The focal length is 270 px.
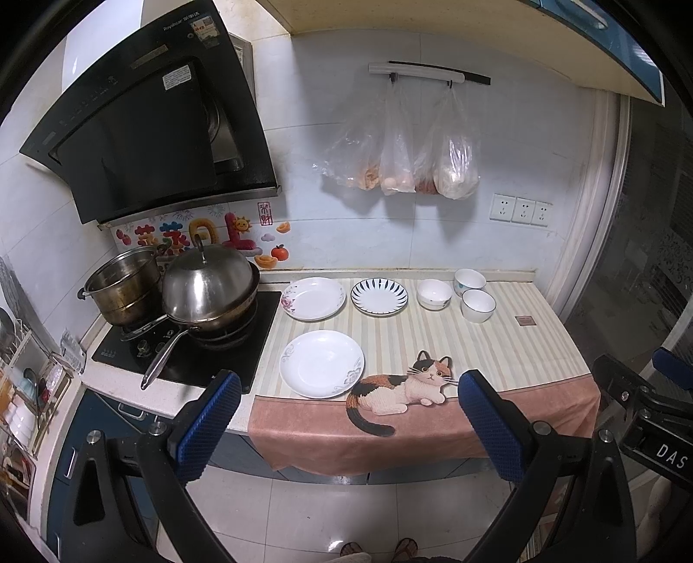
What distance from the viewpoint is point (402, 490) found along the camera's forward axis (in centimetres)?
94.0

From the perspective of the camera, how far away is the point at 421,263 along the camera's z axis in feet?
2.897

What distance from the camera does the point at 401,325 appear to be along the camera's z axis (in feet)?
2.436

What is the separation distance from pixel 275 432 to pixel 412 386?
1.075 ft

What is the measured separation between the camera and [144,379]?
39.1 centimetres

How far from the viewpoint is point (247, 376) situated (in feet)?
2.003

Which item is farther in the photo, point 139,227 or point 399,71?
point 139,227

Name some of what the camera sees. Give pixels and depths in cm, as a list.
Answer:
- worktop (130, 392): 53.2 cm
- hob (191, 346): 67.5 cm

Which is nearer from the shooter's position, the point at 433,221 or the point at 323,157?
the point at 323,157

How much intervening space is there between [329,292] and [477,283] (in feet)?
1.610

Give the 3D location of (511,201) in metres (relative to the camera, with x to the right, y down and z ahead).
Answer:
(0.536, -0.298, 0.706)

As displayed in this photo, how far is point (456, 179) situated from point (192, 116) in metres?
0.603

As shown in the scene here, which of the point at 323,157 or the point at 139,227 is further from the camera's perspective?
the point at 139,227

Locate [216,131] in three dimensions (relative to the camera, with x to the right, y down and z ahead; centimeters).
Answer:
(-32.4, -39.8, 50.9)

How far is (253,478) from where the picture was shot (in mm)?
980

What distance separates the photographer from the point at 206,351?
66.4 cm

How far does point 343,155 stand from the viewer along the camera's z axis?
59.6 centimetres

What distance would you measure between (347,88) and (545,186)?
0.700 m
